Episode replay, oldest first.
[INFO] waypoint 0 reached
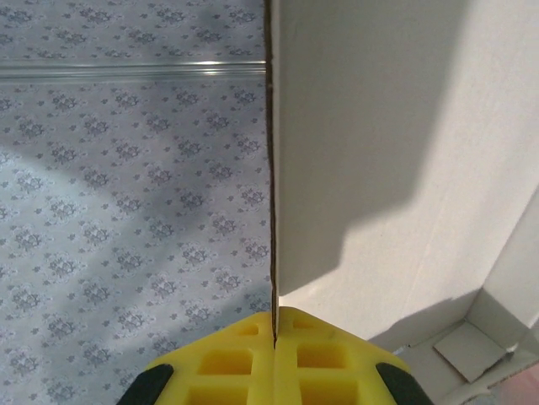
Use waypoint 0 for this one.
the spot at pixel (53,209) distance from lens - 0.666 metres
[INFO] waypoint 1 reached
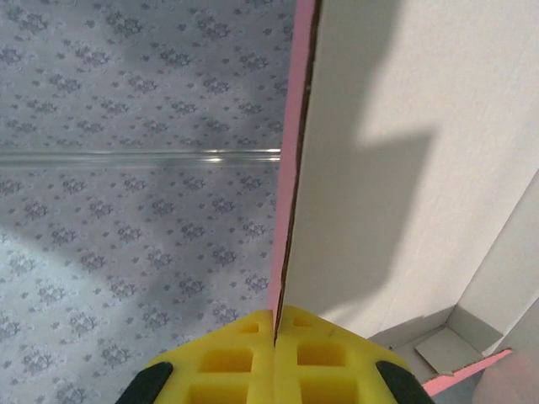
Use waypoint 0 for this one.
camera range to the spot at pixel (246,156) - 0.731 metres
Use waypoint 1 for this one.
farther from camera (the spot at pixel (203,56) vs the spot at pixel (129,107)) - the spot at pixel (129,107)
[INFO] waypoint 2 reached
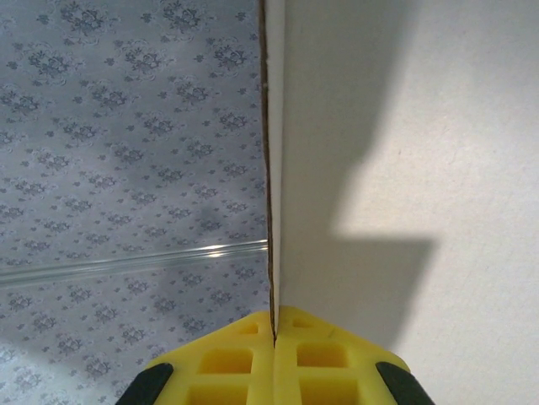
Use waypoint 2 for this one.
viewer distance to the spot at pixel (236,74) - 0.529 metres
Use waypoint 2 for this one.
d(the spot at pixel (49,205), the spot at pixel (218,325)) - 0.432 metres
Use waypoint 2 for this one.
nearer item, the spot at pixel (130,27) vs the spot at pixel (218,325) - the spot at pixel (130,27)
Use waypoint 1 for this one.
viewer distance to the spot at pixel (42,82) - 0.563 metres
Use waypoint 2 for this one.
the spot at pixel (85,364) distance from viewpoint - 0.670 metres
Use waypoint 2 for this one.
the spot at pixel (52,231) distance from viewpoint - 0.713 metres
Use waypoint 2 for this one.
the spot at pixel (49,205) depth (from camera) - 0.660 metres
